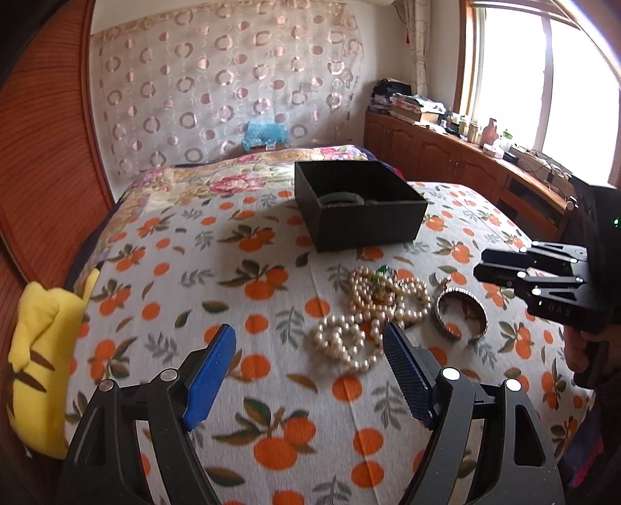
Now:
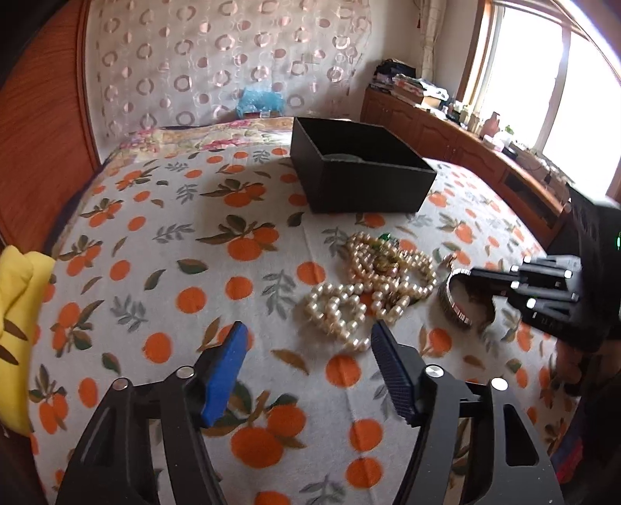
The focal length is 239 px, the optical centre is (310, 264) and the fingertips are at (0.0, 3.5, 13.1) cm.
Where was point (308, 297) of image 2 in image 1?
[315, 329]
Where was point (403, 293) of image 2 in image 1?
[399, 319]
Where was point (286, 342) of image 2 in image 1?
[298, 368]
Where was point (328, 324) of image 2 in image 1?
[333, 351]
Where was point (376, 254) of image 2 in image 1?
[375, 286]
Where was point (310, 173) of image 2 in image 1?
[312, 217]
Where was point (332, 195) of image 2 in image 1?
[333, 236]
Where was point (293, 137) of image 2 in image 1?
[295, 181]
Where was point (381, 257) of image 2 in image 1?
[379, 288]
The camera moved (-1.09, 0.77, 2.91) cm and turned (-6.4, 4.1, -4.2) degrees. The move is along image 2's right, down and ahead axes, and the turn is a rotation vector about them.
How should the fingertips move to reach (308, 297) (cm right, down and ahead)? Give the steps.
In image 1: (315, 329)
Lens distortion: small
With the camera's turn undone = (315, 329) rotated by (6.4, -4.1, 4.2) degrees = (294, 301)
Shift in x = 294 - 308 = -14 px
Pixels from centre = 294 - 310 = -16 px
Depth = (focal length * move right - pixels from centre * move ahead) / shift = (239 * (-1.09) - (-16) * 2.91) / (-14) = (-260.51 - (-46.56)) / (-14) = -213.95 / (-14) = 15.3 cm
Right of the camera = (x - centre x) * depth / focal length = (308 - 310) * 15.3 / 239 = -0.1 cm
Down from the camera = (y - centre y) * depth / focal length = (297 - 264) * 15.3 / 239 = 2.1 cm
From the fingertips = (right, down, depth) - fingertips = (-0.1, 2.1, 15.3) - (0.0, 3.5, 13.1) = (-0.1, -1.4, 2.2) cm
Is that point where the fingertips would close? no
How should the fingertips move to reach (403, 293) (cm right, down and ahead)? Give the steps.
In image 1: (399, 319)
Lens distortion: small
With the camera's turn undone = (399, 319) rotated by (6.4, -4.1, 4.2) degrees = (375, 296)
Shift in x = 375 - 403 = -28 px
Pixels from centre = 375 - 310 = 65 px
Depth = (focal length * move right - pixels from centre * move ahead) / shift = (239 * (-1.09) - 65 * 2.91) / (-28) = (-260.51 - 189.15) / (-28) = -449.66 / (-28) = 16.1 cm
Right of the camera: about 6.7 cm
Down from the camera: about 2.1 cm
From the fingertips = (right, down, depth) - fingertips = (6.7, 2.1, 16.1) - (0.0, 3.5, 13.1) = (6.7, -1.4, 3.0) cm
Is that point where the fingertips would close? no
